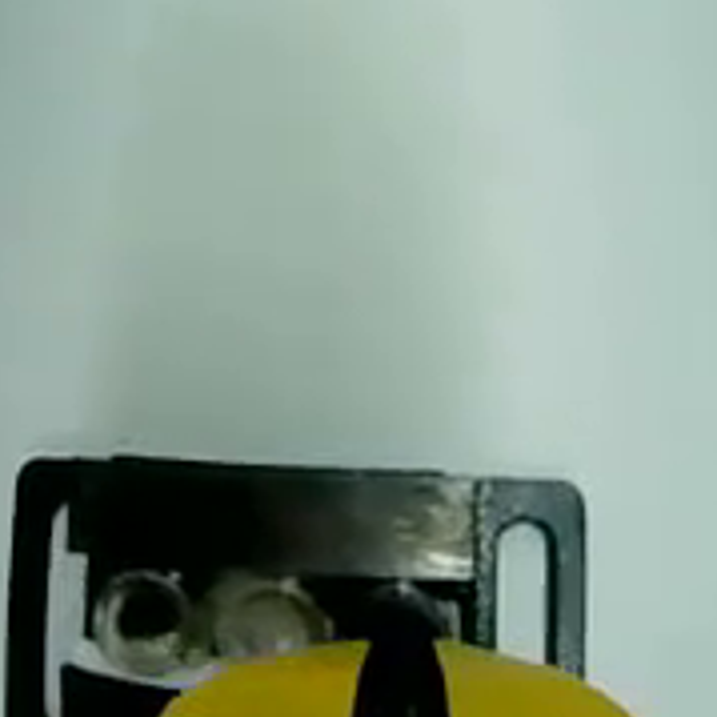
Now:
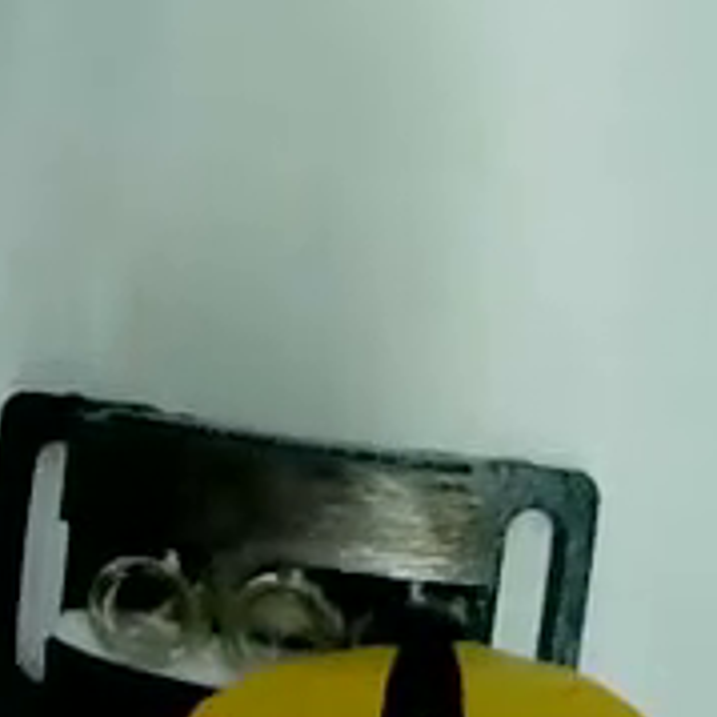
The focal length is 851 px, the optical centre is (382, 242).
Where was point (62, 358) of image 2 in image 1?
[63, 426]
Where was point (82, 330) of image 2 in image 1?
[76, 399]
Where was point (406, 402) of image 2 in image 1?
[390, 430]
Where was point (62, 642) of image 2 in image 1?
[72, 667]
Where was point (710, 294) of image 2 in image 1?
[670, 301]
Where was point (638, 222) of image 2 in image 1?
[592, 243]
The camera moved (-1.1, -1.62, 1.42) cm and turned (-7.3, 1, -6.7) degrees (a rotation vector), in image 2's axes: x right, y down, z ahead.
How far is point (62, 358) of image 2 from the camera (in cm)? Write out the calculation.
Match in image 1: (63, 426)
Lens distortion: too large to triangulate
Depth ≈ 18.6 cm
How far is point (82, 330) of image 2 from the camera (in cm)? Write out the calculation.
Match in image 1: (76, 399)
Lens distortion: too large to triangulate
Depth ≈ 18.8 cm
